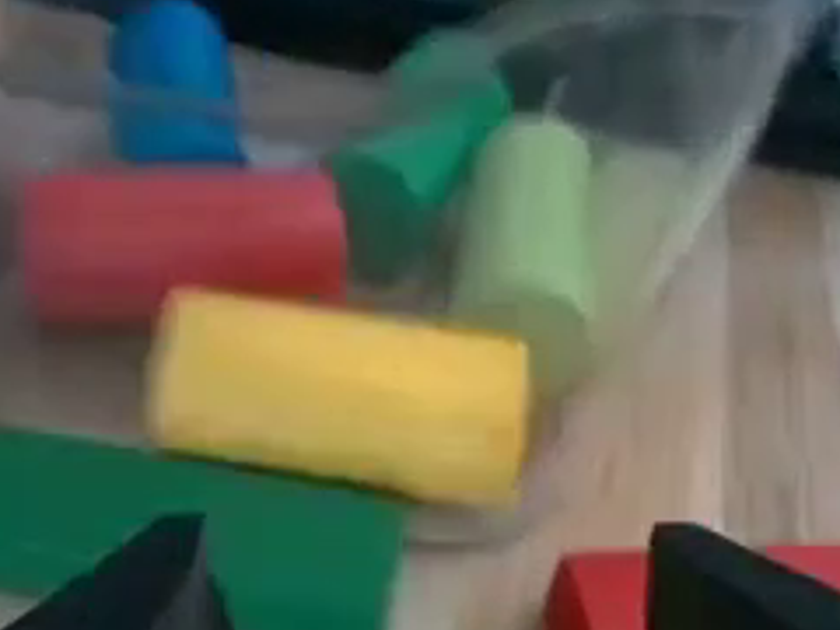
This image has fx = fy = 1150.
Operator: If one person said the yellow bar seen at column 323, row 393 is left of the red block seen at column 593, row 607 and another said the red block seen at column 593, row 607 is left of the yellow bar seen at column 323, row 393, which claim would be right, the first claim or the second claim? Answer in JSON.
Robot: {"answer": "the first claim"}
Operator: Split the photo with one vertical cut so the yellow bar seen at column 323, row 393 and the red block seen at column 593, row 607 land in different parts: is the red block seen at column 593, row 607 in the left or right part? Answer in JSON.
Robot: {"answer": "right"}
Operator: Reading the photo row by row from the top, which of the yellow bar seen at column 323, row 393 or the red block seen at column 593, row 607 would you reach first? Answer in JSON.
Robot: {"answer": "the yellow bar"}
